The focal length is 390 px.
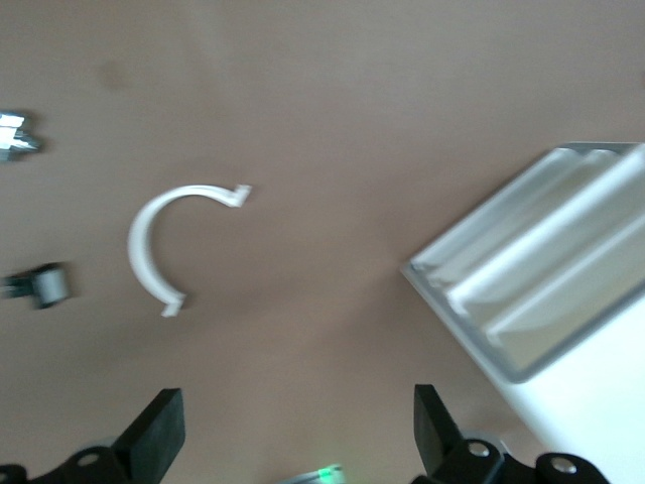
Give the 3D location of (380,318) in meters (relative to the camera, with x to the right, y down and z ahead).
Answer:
(0.081, 0.106, 0.577)

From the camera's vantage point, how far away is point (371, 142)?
0.504 meters

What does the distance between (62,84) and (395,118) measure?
0.394 meters

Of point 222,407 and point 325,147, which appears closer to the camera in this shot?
point 325,147

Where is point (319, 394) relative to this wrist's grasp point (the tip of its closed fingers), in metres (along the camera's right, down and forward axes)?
(0.002, 0.166, 0.436)

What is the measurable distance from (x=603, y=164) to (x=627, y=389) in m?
0.269

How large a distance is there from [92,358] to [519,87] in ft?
2.236

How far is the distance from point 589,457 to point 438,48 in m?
0.455

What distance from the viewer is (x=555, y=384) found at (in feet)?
0.965

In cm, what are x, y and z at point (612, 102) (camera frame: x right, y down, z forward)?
(38.9, -19.6, 52.6)

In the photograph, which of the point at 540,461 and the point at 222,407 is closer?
the point at 540,461

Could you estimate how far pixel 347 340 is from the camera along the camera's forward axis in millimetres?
580

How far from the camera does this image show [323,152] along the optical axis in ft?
1.640

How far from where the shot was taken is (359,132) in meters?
0.498

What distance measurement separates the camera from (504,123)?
0.518 meters

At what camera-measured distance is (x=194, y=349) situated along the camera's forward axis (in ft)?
1.812

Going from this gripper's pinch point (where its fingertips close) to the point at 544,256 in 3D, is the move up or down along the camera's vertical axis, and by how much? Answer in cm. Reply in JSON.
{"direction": "up", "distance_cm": 5.2}

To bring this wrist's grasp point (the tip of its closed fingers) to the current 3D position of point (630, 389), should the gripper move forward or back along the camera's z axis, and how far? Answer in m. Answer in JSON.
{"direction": "forward", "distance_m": 0.135}

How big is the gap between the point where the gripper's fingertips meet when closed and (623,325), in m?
0.262

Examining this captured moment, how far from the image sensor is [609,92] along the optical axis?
20.56 inches

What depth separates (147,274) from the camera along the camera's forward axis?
499 mm

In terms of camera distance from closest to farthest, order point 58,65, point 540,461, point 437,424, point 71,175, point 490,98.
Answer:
point 540,461, point 437,424, point 58,65, point 71,175, point 490,98

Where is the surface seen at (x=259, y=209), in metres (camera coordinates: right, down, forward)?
(-0.086, -0.048, 0.509)

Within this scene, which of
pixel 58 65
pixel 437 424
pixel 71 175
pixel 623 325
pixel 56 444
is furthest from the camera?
pixel 56 444

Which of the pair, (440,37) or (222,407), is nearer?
(440,37)

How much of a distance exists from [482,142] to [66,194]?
1.756ft

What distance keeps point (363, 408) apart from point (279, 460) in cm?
15.9
